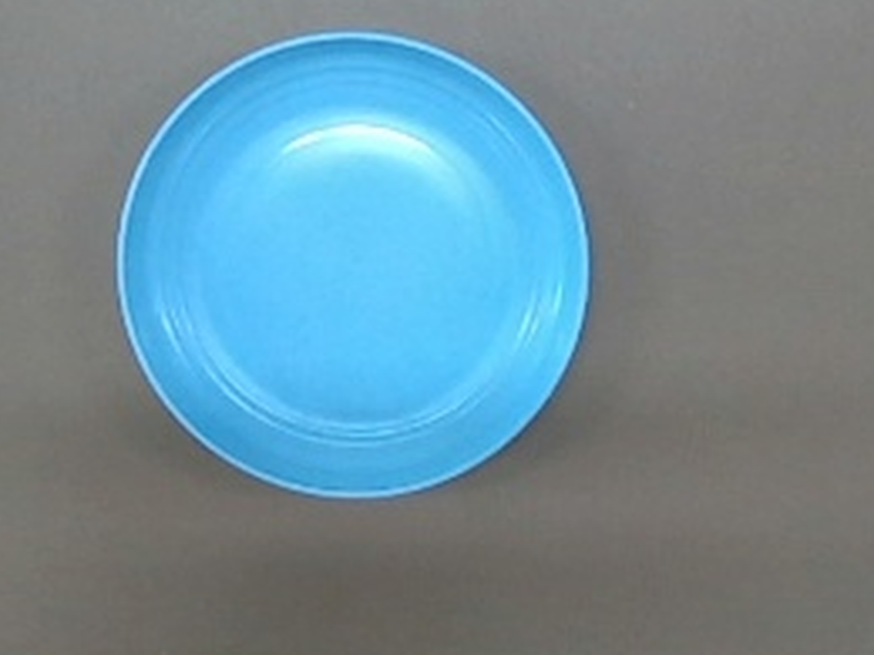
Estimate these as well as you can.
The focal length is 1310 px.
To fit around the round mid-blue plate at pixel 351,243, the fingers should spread 19.7 cm.
